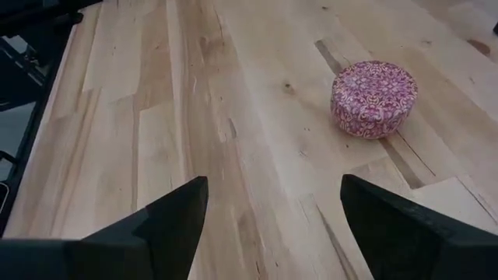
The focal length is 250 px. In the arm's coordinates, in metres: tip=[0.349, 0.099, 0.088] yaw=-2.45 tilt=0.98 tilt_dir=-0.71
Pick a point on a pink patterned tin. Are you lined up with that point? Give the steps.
Pink patterned tin: pixel (373, 96)
Where the gripper would land if lowered vertically: (297, 237)
Error right in the picture ≈ 0.071 m
Error up in the picture ≈ 0.088 m
Picture right, in the arm's axes = (cos(yaw), sin(yaw)) = (cos(-2.45), sin(-2.45)) = (-0.770, -0.638)
Picture up, in the arm's axes = (-sin(yaw), cos(yaw)) = (0.638, -0.770)
Move = error right · picture right + error up · picture up = 0.071 · (-0.770, -0.638) + 0.088 · (0.638, -0.770) = (0.001, -0.113) m
New position = tip + move = (0.349, 0.099) + (0.001, -0.113) = (0.350, -0.014) m
Length of the move = √(0.001² + (-0.113)²) = 0.113 m
Lined up (within 0.02 m)? 0.113 ≥ 0.02, so no
